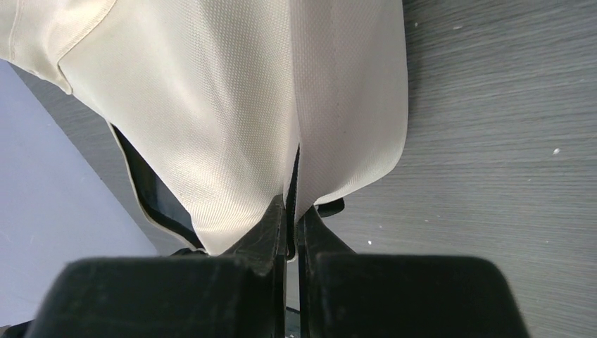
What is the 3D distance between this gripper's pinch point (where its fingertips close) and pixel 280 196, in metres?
0.008

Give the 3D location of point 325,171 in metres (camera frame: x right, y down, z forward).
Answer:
(0.011, 0.001, 0.128)

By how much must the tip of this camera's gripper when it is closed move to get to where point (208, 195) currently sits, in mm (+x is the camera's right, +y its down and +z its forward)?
(-48, -3, 20)

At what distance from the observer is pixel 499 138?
184 millimetres

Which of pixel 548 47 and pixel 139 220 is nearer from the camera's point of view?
pixel 548 47

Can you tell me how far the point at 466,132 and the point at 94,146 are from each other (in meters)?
0.582

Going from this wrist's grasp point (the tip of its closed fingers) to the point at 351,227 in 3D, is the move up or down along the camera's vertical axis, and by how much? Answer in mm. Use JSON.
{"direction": "down", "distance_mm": 41}

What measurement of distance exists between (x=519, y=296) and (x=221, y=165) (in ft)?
0.855

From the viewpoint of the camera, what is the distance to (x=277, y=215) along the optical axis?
114 mm

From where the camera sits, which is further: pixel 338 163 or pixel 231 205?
pixel 231 205

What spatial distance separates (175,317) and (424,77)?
0.632 feet

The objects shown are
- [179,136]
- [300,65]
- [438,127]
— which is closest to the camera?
[300,65]

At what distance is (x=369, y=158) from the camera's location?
0.515 feet

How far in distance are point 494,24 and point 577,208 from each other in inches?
4.89

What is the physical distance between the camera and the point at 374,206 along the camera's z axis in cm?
27.1

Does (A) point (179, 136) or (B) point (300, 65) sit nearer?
(B) point (300, 65)

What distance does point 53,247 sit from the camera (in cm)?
63.4

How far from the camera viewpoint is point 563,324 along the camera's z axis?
24.0cm

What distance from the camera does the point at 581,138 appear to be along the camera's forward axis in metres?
0.163

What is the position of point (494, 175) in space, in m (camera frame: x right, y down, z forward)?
(0.128, 0.004, 0.199)

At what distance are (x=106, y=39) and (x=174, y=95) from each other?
5.8 centimetres

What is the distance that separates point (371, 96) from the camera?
5.48 inches

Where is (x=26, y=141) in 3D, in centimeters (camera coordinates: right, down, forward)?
(-54.1, -5.7, 59.5)

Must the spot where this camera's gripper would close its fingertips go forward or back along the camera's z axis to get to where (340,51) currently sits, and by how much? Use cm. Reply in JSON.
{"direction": "back", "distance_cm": 3.3}

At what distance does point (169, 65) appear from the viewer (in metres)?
0.151

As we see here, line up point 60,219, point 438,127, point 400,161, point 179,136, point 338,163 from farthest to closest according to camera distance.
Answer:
point 60,219 > point 400,161 > point 438,127 > point 179,136 > point 338,163

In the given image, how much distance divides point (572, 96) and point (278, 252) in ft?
0.565
